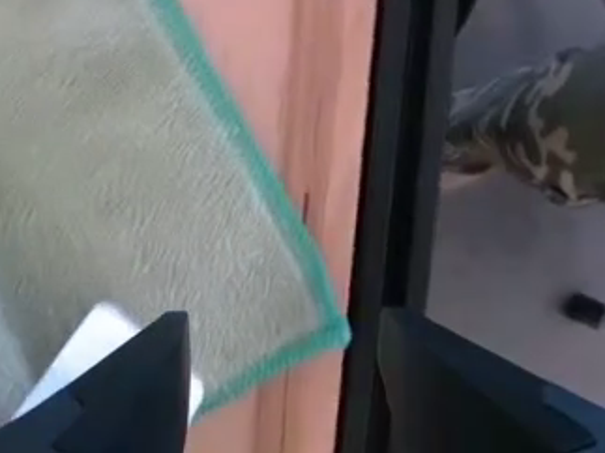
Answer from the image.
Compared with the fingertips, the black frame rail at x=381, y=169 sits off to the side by 3.1 cm right.
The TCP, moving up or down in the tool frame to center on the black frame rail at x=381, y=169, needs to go 1.5 cm up.
